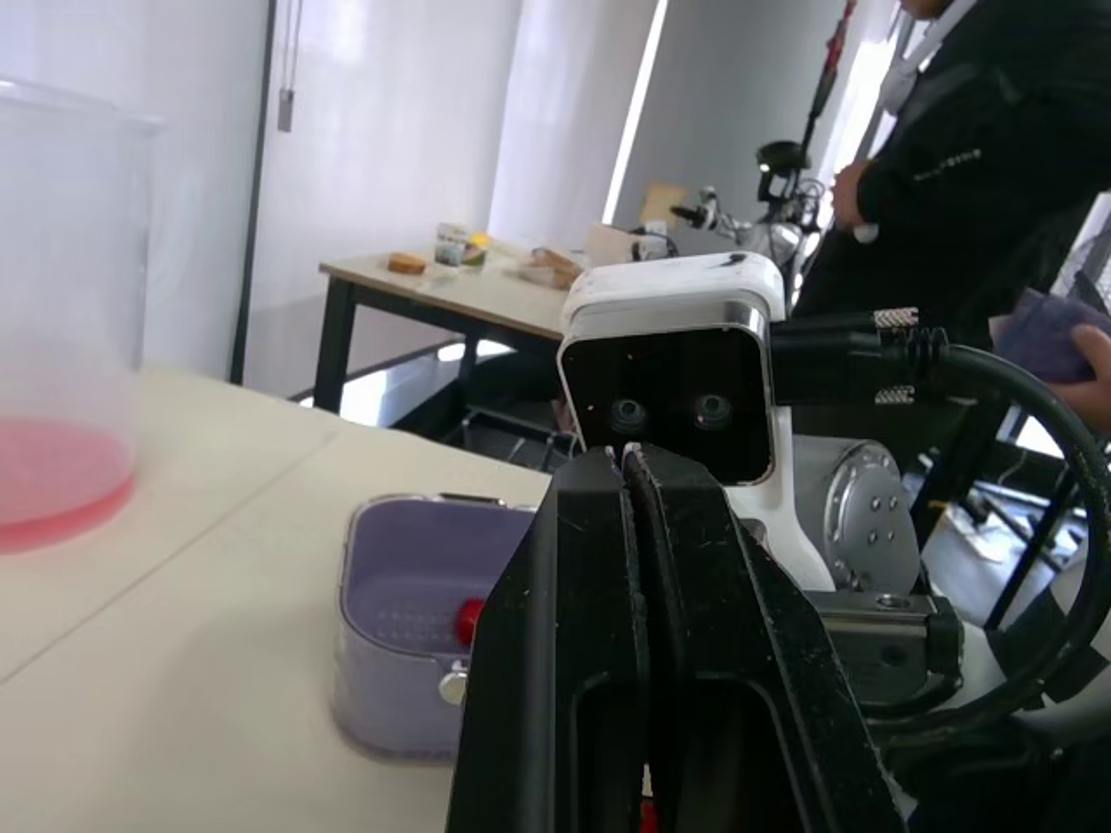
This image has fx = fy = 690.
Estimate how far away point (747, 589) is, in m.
0.06
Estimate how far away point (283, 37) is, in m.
1.17
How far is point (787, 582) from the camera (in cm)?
6.5
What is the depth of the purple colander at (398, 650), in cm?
37.9
